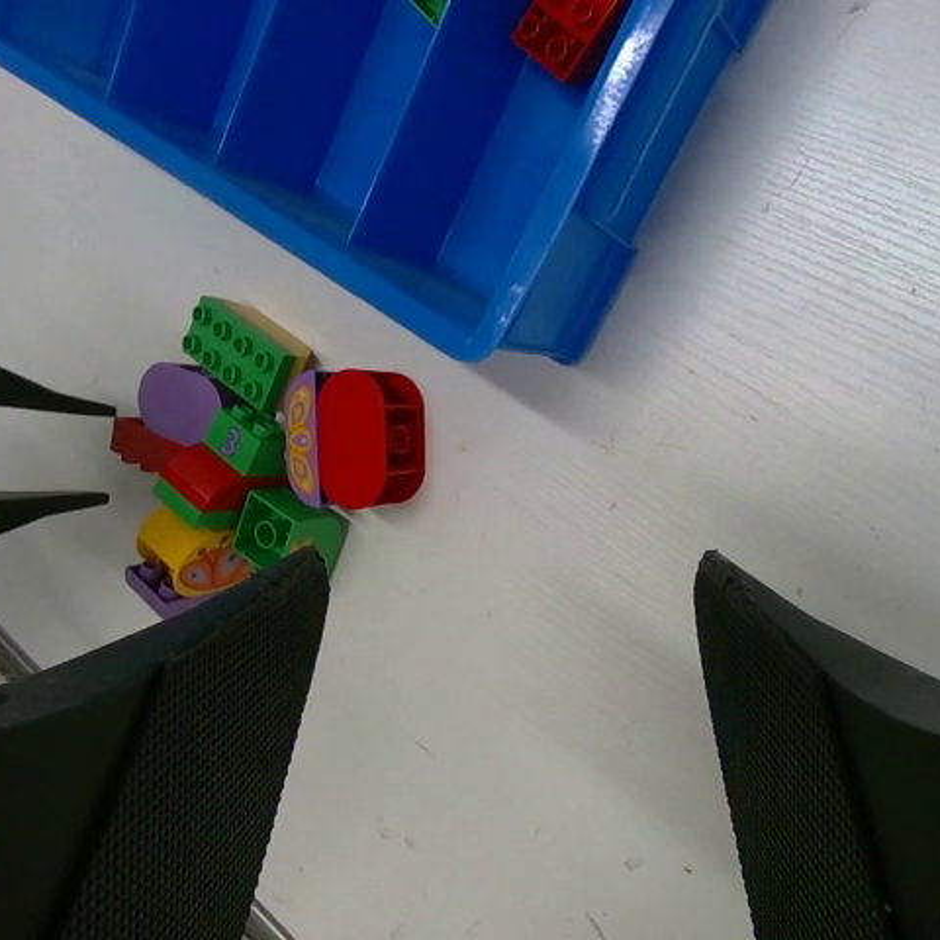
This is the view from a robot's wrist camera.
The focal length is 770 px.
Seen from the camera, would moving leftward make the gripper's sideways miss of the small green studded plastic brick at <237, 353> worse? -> no
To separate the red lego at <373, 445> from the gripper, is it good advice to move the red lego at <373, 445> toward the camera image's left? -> yes
